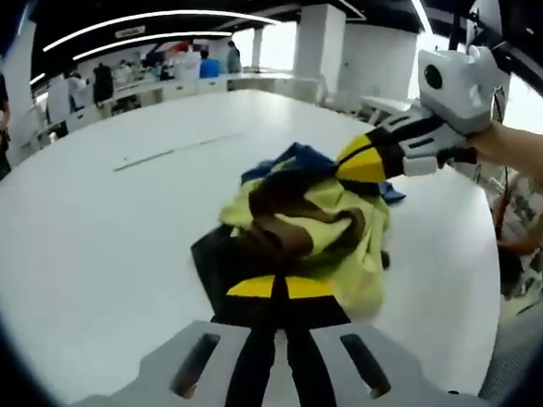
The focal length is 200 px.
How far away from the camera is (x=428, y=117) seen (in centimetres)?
13.0

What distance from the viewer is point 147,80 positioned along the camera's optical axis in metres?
3.55

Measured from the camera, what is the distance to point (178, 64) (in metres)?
1.65

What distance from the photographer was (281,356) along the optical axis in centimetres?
10.4

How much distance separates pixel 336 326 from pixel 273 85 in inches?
116.02

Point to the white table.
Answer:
(94, 215)

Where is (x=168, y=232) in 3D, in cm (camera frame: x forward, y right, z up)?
(18.3, -10.7, -3.1)

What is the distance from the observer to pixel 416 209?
0.788 feet

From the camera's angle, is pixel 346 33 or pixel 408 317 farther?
pixel 346 33

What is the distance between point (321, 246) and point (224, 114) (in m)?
0.53

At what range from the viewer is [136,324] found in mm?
105

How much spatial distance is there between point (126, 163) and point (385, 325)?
0.43 metres

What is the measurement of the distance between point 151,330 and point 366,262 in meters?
0.17

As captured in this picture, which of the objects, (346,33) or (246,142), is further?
(346,33)

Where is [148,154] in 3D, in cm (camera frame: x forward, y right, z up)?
(31.2, -23.4, 9.1)

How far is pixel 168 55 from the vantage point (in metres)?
3.68

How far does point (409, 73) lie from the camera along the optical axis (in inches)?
101.55

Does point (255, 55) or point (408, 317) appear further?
point (255, 55)
